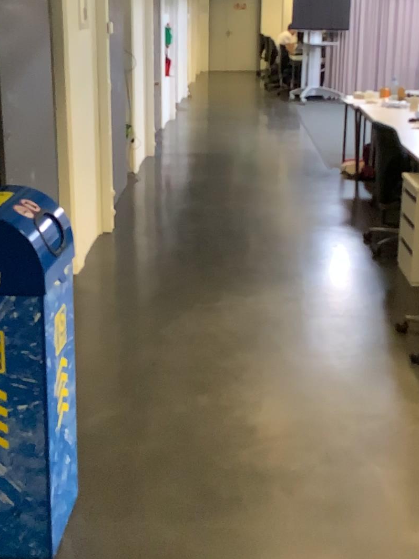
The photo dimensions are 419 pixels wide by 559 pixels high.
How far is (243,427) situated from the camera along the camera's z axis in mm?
3355

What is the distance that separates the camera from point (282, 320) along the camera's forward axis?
4.44m

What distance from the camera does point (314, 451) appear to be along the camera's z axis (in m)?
3.18

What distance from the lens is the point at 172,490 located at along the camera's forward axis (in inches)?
115

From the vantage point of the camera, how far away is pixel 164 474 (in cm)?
303

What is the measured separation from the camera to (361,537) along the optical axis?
268cm

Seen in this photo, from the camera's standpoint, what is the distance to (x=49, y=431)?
2463mm

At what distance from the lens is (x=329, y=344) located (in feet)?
13.6
